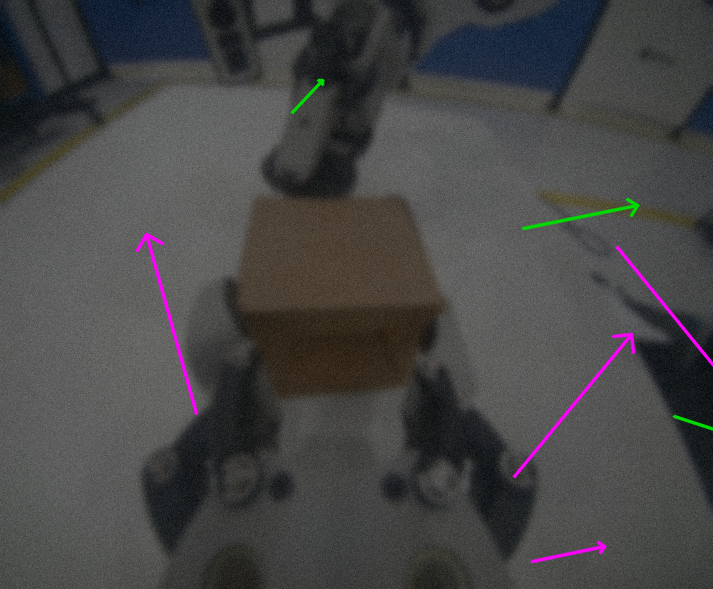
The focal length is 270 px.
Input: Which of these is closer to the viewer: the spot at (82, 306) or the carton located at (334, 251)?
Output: The carton located at (334, 251)
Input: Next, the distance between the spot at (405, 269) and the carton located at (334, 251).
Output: 3.0 cm
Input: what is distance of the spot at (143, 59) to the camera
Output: 236.0 cm
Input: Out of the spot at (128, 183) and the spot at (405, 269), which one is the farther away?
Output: The spot at (128, 183)
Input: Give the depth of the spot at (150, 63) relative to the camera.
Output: 238.7 cm
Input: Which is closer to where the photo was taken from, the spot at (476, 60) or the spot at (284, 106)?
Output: The spot at (284, 106)
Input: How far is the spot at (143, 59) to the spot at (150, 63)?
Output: 6.9 cm
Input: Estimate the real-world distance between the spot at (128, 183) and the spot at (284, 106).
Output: 28.7 cm
